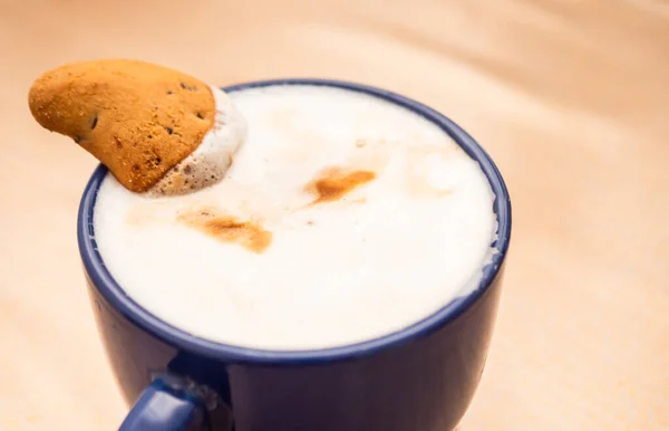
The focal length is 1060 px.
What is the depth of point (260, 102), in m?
0.272
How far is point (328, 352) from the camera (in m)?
0.196
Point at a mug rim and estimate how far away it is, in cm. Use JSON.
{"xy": [328, 353], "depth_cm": 19.6}
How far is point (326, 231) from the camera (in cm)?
22.6
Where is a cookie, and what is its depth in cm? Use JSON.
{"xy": [141, 122], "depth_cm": 24.2}
